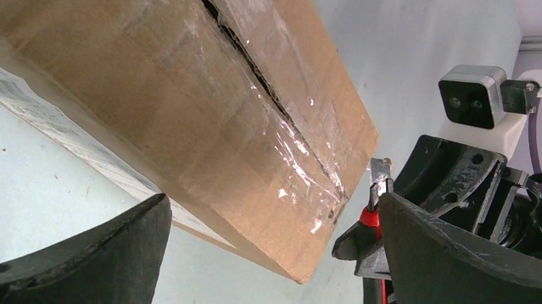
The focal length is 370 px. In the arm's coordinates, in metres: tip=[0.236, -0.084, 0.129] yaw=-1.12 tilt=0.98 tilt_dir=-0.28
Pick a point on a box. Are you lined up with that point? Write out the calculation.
Box: pixel (168, 50)
Going straight down, the gripper lands at: (266, 197)
Error right in the image ≈ -0.041 m
Error up in the image ≈ 0.058 m
Image right, in the arm's axes = (cos(yaw), sin(yaw)) = (cos(-1.12), sin(-1.12)) = (0.436, -0.900)
Image up, in the arm's axes = (-sin(yaw), cos(yaw)) = (0.900, 0.436)
Move = error right * image right + error up * image up = -0.041 * (0.436, -0.900) + 0.058 * (0.900, 0.436) = (0.034, 0.062) m
Goal = tip + move = (0.236, -0.084) + (0.034, 0.062) = (0.270, -0.022) m
Distance to move = sqrt(0.034^2 + 0.062^2) = 0.071 m
Lined up (within 0.02 m)? 0.071 >= 0.02, so no
